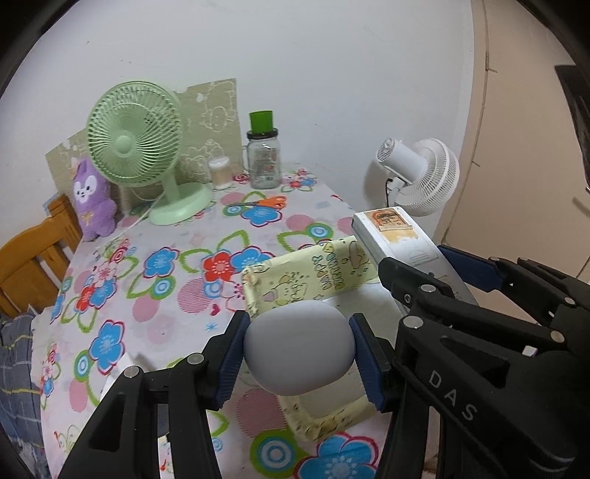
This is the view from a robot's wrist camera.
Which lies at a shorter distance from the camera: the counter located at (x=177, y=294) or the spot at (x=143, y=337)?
the spot at (x=143, y=337)

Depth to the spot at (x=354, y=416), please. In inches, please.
4.5 in

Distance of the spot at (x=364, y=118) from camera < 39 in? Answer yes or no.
yes

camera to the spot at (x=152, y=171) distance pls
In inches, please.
13.2 in

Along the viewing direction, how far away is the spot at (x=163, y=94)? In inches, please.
9.8 in

